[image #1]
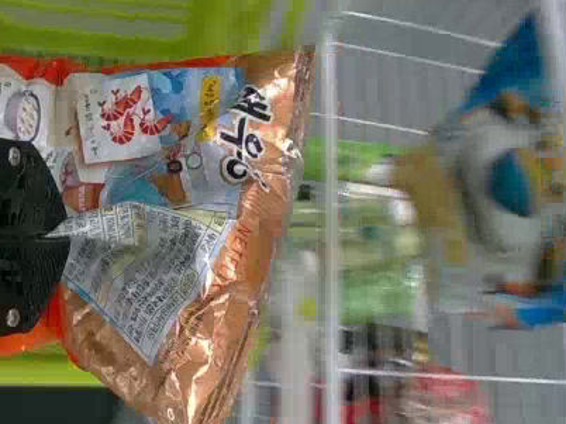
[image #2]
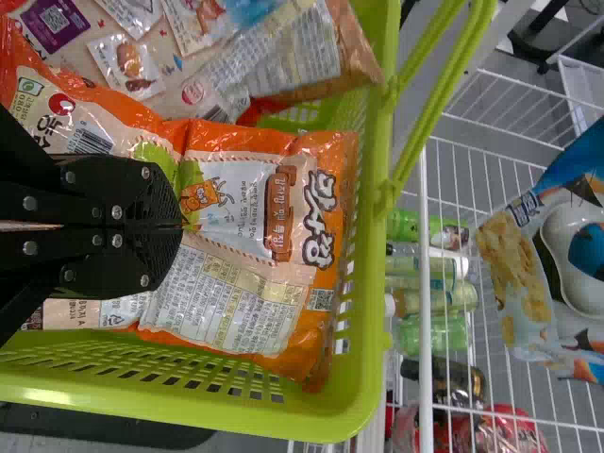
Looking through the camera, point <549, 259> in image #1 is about sixteen inches away.
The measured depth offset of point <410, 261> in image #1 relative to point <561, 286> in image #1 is fifteen inches.
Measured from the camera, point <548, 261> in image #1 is sixteen inches away.
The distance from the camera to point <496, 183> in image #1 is eighteen inches.
